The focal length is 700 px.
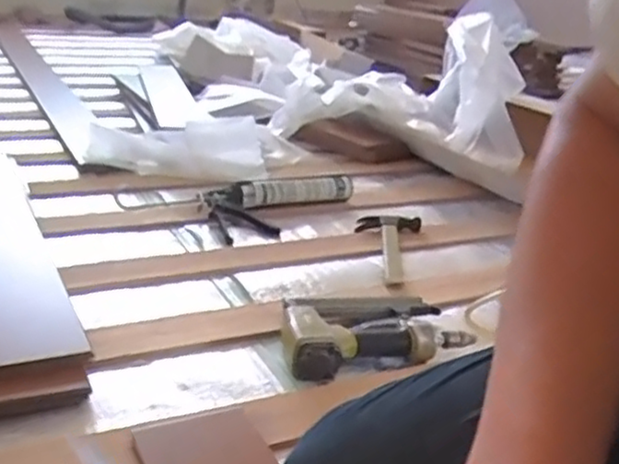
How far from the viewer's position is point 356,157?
178.4 centimetres

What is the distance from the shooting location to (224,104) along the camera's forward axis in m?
2.299

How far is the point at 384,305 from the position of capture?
39.83 inches

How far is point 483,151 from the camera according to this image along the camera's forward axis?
1.779 meters

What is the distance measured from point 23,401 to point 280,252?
58.6cm

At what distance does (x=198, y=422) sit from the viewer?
748 mm

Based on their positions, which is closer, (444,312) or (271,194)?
(444,312)

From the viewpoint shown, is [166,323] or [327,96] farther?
[327,96]

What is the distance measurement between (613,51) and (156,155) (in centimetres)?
132.1

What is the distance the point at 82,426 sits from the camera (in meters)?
0.722

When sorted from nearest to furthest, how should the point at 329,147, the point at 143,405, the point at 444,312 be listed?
the point at 143,405 < the point at 444,312 < the point at 329,147

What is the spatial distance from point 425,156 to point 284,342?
3.430ft

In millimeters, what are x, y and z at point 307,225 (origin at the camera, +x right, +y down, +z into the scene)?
(-5, -13, 1399)

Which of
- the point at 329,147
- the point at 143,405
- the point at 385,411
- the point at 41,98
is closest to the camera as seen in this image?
the point at 385,411

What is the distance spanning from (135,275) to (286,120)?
102.1cm

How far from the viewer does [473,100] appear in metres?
1.795

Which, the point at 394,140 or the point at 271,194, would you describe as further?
the point at 394,140

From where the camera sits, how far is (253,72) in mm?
2600

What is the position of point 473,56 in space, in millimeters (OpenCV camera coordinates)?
(405, -433, 1797)

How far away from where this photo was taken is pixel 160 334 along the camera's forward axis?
2.999 feet

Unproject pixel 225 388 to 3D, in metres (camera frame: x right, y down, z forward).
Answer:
(-0.102, 0.191, 0.827)

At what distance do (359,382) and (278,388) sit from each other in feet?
0.344

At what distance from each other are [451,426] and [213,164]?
1141 mm
